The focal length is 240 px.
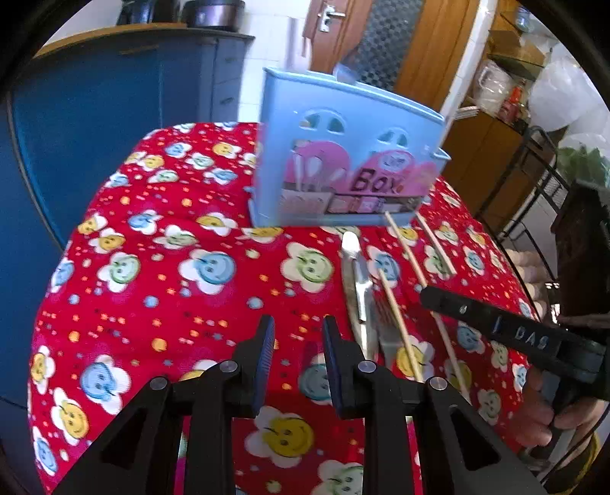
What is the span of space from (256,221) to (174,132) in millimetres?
266

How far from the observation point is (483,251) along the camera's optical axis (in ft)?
0.849

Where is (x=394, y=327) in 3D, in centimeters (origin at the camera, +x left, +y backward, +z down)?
(-7.1, -16.4, 5.1)

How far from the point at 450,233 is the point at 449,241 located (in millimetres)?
21

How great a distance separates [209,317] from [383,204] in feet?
0.605

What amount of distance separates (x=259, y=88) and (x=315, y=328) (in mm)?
1418

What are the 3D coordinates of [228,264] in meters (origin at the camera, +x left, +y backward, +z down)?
(0.051, -0.164, 0.002)

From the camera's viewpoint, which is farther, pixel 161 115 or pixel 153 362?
pixel 161 115

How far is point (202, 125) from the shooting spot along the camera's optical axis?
328 millimetres

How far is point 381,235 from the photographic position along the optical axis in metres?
0.224

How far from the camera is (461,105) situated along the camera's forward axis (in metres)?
0.851

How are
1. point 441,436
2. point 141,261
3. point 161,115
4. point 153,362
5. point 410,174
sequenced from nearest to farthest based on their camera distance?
point 441,436, point 153,362, point 141,261, point 410,174, point 161,115

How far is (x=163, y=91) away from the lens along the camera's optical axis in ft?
1.598

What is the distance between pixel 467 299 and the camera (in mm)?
130

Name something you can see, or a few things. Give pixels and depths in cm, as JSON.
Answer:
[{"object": "box", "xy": [343, 164], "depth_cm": 16.7}]

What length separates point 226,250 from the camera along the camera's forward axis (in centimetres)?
17.3

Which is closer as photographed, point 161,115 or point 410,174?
point 410,174

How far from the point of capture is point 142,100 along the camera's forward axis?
1.368 ft
